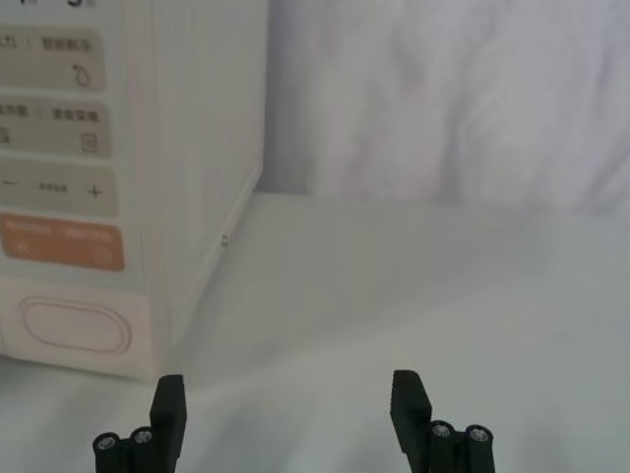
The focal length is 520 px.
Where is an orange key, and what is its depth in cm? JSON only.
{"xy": [60, 241], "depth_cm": 22.8}
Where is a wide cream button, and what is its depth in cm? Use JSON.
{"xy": [76, 326], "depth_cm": 25.0}
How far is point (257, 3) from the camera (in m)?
0.390
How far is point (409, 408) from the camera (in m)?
0.156
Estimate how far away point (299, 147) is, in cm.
55.2
